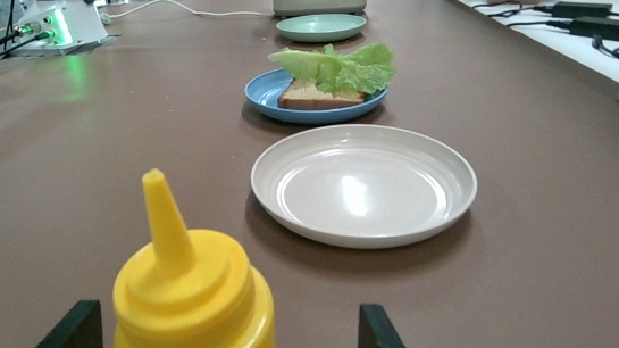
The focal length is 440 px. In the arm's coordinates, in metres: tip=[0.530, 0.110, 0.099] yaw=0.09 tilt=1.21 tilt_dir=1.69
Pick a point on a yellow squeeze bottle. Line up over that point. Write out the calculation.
Yellow squeeze bottle: at (193, 304)
Going straight down, the gripper lands: below the picture
Offset right in the picture ≈ -0.003 m
Offset up in the picture ≈ -0.042 m (measured in the arm's xy plane; from this camera angle, the point appears above the landing spot)
Picture right, in the arm's axes = (cos(yaw), sin(yaw)) = (cos(0.09), sin(0.09)) = (0.996, 0.090)
Picture up, in the arm's axes = (-sin(yaw), cos(yaw)) = (-0.090, 0.996)
Move = offset right × picture right + offset up × picture up = -0.003 × (0.996, 0.090) + (-0.042) × (-0.090, 0.996) = (0.001, -0.042) m
Goal = tip + move = (0.530, 0.110) + (0.001, -0.042) = (0.531, 0.068) m
Distance to move = √(0.001² + (-0.042)²) = 0.042 m
Lined up to begin with (within 0.02 m)? 0.042 ≥ 0.02, so no
